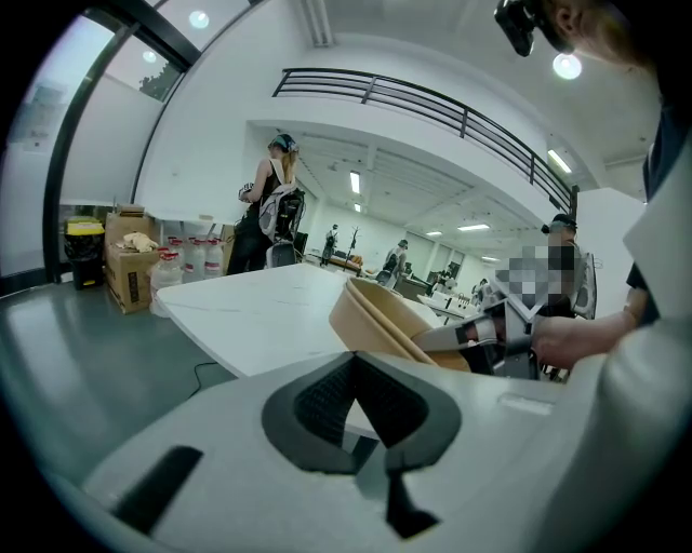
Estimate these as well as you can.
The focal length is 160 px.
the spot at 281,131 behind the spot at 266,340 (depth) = 213.4cm.
